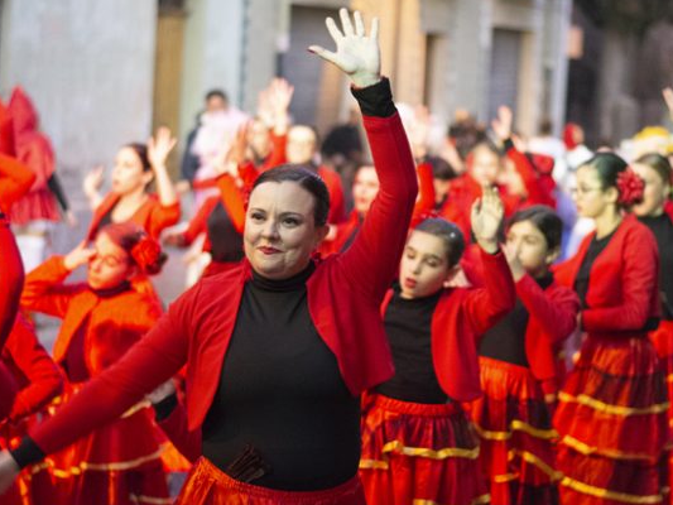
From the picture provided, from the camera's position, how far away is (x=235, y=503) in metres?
8.56

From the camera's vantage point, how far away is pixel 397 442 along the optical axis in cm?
1157

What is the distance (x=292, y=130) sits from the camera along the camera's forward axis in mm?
19907

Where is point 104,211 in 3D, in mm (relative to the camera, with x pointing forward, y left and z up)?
(16569, 1341, 237)

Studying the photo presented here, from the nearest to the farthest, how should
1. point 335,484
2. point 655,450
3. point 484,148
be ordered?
1. point 335,484
2. point 655,450
3. point 484,148

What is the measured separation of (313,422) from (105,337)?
4696 millimetres

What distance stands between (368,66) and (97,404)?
4.14 ft

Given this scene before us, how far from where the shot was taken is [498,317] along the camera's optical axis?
37.8 feet

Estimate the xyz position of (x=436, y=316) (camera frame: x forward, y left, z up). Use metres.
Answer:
(11.80, -0.41, -0.26)

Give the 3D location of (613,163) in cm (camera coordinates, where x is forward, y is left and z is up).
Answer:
(1430, -138, 44)

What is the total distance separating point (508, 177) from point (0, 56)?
9602mm

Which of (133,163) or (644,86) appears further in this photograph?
(644,86)

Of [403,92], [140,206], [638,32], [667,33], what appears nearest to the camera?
[140,206]

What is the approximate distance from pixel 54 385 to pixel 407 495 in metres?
1.53

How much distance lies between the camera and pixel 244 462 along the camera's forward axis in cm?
854

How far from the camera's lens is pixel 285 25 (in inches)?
1496

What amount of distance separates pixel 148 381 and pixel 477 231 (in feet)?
9.16

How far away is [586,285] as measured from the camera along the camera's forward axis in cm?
1407

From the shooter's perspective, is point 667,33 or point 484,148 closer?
point 484,148

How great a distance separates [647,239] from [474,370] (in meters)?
2.37

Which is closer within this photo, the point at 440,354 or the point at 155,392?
the point at 155,392

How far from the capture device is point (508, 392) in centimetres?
1344

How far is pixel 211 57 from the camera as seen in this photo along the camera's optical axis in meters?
35.9
